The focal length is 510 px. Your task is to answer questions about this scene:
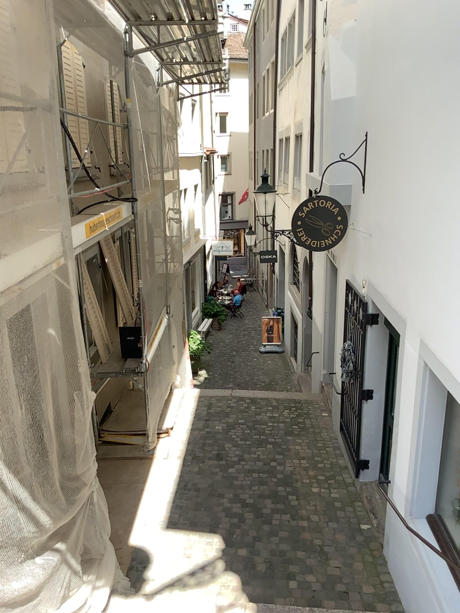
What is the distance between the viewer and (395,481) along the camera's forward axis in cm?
420

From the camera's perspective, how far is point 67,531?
3.30m

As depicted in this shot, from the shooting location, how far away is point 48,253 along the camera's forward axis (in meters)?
2.98

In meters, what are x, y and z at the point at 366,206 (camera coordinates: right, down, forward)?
(1.29, -0.94, 4.88)

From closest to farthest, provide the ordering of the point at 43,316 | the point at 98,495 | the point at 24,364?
the point at 24,364
the point at 43,316
the point at 98,495

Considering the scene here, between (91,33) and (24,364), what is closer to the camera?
(24,364)

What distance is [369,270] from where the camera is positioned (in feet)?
15.9

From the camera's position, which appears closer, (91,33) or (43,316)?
(43,316)

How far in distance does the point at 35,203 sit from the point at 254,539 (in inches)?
145

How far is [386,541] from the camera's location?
4.36m

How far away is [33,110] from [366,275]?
10.8ft

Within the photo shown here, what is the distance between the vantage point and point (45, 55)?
9.82 feet

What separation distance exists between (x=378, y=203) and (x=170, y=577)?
3675mm

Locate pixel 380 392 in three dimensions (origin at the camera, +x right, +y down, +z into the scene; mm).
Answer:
(1346, 790, 4582)

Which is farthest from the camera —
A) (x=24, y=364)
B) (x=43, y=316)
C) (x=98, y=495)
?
(x=98, y=495)

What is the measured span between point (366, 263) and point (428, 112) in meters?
1.86

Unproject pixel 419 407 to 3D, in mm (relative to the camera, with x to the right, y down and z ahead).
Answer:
(1337, 727, 3625)

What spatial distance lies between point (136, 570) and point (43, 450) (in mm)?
2082

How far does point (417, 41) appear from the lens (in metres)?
3.48

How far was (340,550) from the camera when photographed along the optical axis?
4.67 meters

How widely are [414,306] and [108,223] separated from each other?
276cm

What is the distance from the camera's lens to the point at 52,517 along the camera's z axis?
301cm
